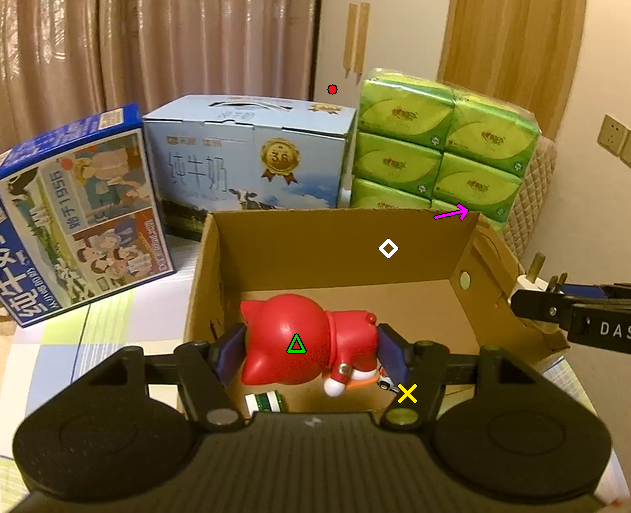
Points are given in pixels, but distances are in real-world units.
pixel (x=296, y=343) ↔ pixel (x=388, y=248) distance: 27 cm
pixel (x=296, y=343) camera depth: 12 cm
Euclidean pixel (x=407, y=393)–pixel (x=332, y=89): 110 cm
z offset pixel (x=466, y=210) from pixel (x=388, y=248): 6 cm
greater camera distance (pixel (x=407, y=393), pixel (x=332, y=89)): Pixel (x=332, y=89)
